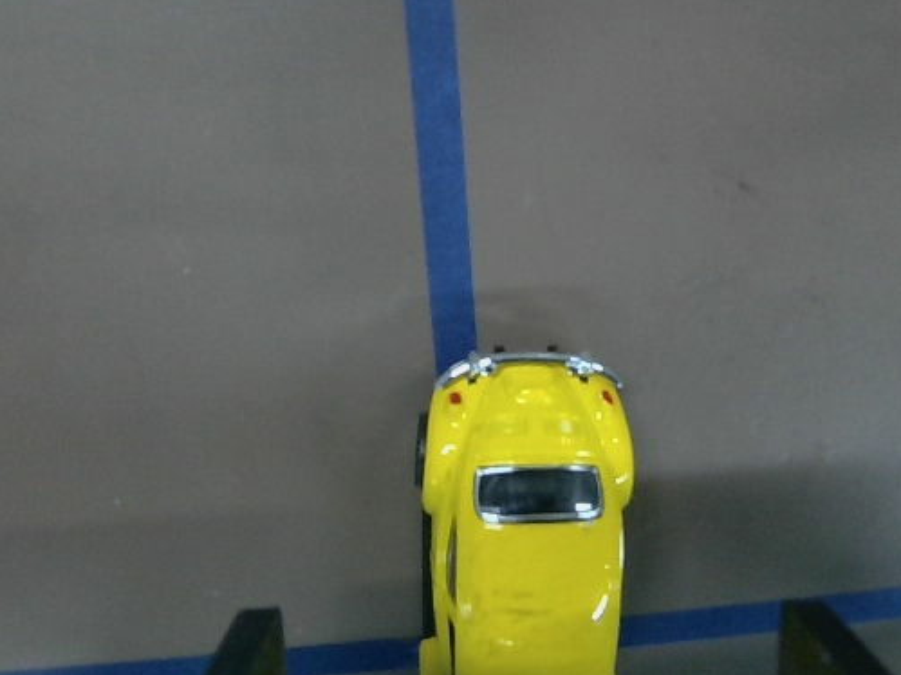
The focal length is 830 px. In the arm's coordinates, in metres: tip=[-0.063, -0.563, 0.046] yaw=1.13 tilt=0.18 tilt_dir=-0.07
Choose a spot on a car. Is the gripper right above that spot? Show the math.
Car: pixel (522, 441)
Spot straight below the gripper: (524, 618)
Error right in the image ≈ 0.002 m
Error up in the image ≈ 0.031 m
Image right, in the arm's axes = (cos(yaw), sin(yaw)) = (cos(1.13), sin(1.13)) = (0.427, 0.904)
Image up, in the arm's axes = (-sin(yaw), cos(yaw)) = (-0.904, 0.427)
Move = error right × image right + error up × image up = 0.002 × (0.427, 0.904) + 0.031 × (-0.904, 0.427) = (-0.027, 0.015) m
New position = tip + move = (-0.063, -0.563) + (-0.027, 0.015) = (-0.090, -0.548) m
Distance to move = √((-0.027)² + 0.015²) = 0.031 m
Lined up (within 0.02 m)? 0.031 ≥ 0.02, so no
